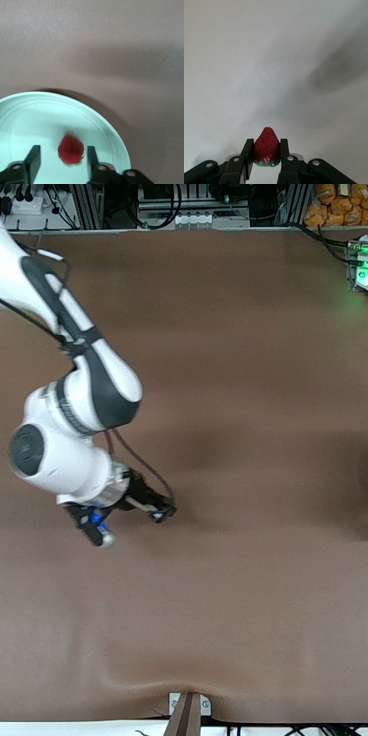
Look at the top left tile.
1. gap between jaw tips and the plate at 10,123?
8.6 cm
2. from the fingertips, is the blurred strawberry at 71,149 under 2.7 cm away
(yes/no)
Yes
